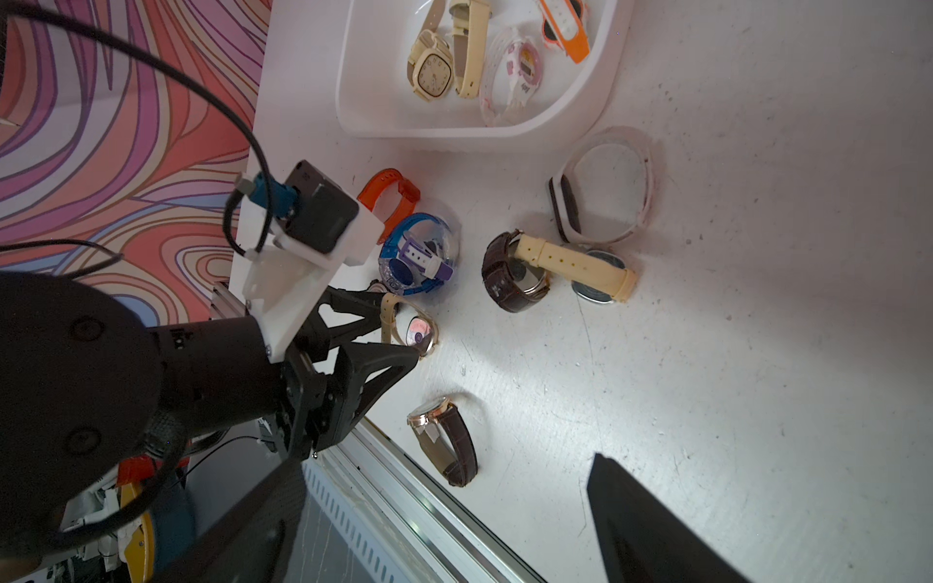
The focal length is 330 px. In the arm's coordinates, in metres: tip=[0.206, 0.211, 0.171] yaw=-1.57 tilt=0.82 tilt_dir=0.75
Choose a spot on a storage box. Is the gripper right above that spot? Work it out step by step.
Storage box: at (348, 91)
Where the gripper would land: (594, 390)
Gap right in the image: about -0.210 m
Gap up in the image: about 0.259 m
Image right, in the arm's axes = (cos(yaw), sin(yaw)) = (cos(-1.57), sin(-1.57)) = (0.001, -1.000)
Image up, in the arm's axes = (-sin(yaw), cos(yaw)) = (1.000, 0.001)
Move = gap right * image right + gap up * image up = -0.210 * (0.001, -1.000) + 0.259 * (1.000, 0.001) = (0.259, 0.210) m
Goal = tip + move = (0.206, 0.211) + (0.259, 0.210) = (0.465, 0.421) m
Length of the move = sqrt(0.259^2 + 0.210^2) = 0.333 m
Lined up (within 0.02 m)? 0.333 >= 0.02, so no
